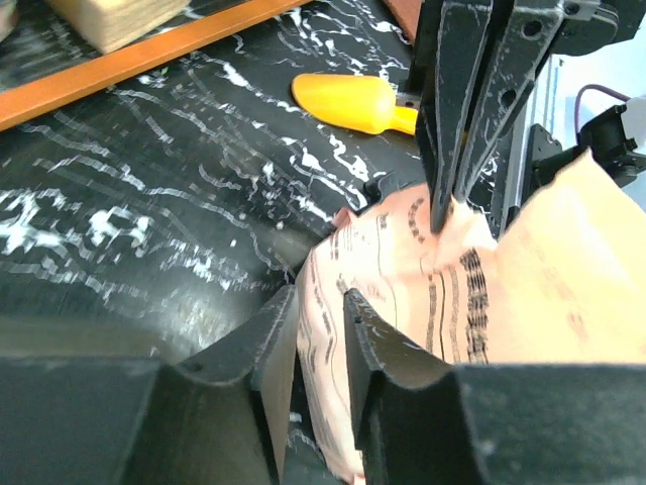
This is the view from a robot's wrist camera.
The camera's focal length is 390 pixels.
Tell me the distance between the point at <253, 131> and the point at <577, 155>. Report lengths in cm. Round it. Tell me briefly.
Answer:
Measured in 3D, the distance from the point at <253, 131> to the point at <577, 155> is 43 cm.
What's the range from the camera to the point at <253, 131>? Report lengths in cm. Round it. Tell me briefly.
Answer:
In this image, the depth of the point at <253, 131> is roughly 38 cm.
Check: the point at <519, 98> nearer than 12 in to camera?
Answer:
Yes
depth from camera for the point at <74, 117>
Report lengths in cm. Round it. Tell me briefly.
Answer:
In this image, the depth of the point at <74, 117> is roughly 31 cm.
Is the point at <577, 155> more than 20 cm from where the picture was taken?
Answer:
Yes
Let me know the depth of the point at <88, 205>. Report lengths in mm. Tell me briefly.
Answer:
The range from the camera to the point at <88, 205> is 297 mm.
